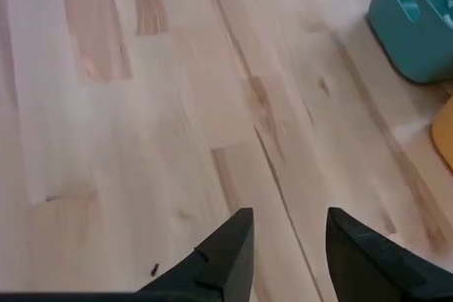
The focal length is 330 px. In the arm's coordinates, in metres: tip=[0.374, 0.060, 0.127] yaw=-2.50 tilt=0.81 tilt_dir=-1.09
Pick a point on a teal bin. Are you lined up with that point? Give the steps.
Teal bin: pixel (434, 55)
Where the gripper would land if it went straight down: (248, 278)
Offset right in the image ≈ 0.167 m
Offset up in the image ≈ 0.200 m
Image right, in the arm's axes = (cos(yaw), sin(yaw)) = (cos(-2.50), sin(-2.50)) = (-0.801, -0.598)
Image up, in the arm's axes = (-sin(yaw), cos(yaw)) = (0.598, -0.801)
Move = offset right × image right + offset up × image up = 0.167 × (-0.801, -0.598) + 0.200 × (0.598, -0.801) = (-0.014, -0.260) m
New position = tip + move = (0.374, 0.060) + (-0.014, -0.260) = (0.360, -0.200) m
Length of the move = √((-0.014)² + (-0.260)²) = 0.260 m
Lined up (within 0.02 m)? 0.260 ≥ 0.02, so no
